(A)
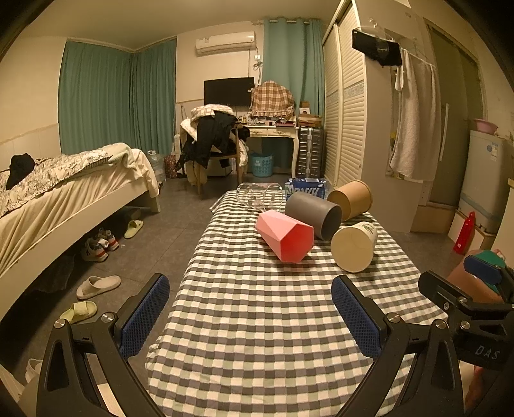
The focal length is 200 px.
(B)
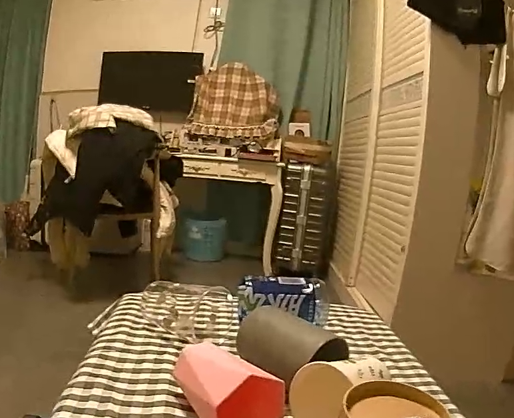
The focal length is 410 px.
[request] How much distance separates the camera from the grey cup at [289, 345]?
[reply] Roughly 0.359 m
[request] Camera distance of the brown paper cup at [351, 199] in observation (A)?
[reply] Roughly 0.387 m
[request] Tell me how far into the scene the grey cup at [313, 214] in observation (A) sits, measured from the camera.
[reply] Roughly 0.342 m
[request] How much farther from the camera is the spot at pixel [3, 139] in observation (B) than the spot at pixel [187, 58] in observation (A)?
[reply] 0.664 m
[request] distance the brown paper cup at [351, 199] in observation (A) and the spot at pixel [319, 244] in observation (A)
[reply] Roughly 0.136 m
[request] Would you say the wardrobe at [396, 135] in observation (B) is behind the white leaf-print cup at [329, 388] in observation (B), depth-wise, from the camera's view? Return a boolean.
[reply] True
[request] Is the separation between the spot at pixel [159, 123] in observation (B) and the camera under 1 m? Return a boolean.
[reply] False
